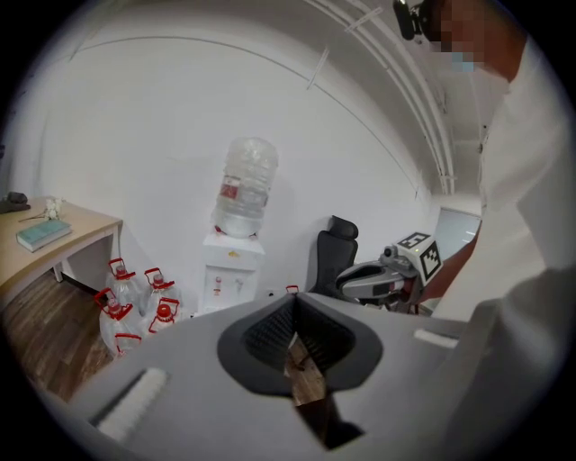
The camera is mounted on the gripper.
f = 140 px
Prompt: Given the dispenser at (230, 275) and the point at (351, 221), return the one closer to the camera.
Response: the dispenser at (230, 275)

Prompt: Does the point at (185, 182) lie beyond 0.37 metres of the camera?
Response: yes

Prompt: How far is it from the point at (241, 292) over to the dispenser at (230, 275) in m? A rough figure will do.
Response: 0.13 metres

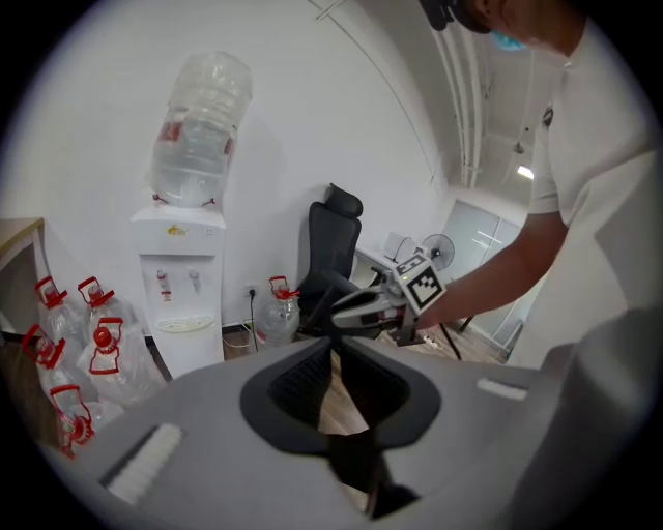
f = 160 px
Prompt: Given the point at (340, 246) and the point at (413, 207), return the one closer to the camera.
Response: the point at (340, 246)

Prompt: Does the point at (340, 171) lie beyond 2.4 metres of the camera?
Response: no

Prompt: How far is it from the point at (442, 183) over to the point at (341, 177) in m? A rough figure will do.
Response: 2.59 metres

